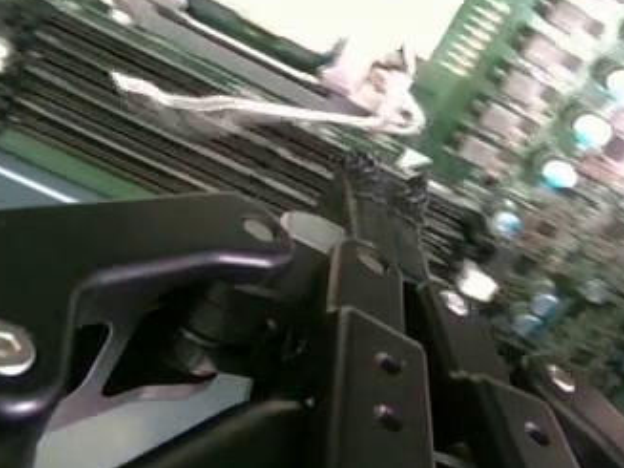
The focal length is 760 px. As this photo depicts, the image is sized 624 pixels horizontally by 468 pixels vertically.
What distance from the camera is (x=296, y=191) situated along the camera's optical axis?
22.2 cm

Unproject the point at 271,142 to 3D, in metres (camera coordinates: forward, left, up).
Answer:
(0.215, 0.011, 0.026)

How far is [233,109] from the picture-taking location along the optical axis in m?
0.211

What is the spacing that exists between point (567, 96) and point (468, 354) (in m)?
0.122

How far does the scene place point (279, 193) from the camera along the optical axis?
0.730ft

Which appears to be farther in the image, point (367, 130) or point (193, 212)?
point (367, 130)

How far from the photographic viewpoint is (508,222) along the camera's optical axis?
0.219m

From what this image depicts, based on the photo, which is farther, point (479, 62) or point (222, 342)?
point (479, 62)

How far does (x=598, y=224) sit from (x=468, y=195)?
0.134ft

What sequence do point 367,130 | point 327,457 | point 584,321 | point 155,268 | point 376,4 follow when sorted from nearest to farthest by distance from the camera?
point 327,457 < point 155,268 < point 376,4 < point 367,130 < point 584,321

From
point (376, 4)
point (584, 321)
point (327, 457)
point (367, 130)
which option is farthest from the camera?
point (584, 321)

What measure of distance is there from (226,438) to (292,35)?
0.136m

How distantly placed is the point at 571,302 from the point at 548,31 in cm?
8.9

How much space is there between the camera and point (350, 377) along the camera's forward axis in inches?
3.36

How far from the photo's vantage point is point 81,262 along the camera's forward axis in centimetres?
8.7

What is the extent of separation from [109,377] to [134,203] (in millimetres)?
24

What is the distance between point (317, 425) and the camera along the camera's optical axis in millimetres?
80

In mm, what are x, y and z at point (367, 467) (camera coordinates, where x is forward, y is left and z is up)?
(73, -5, -23)

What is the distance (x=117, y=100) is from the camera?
0.210 m

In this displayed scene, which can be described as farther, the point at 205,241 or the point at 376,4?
the point at 376,4

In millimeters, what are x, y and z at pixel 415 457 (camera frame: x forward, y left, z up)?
(77, -11, -23)

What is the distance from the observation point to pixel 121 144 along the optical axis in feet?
0.709
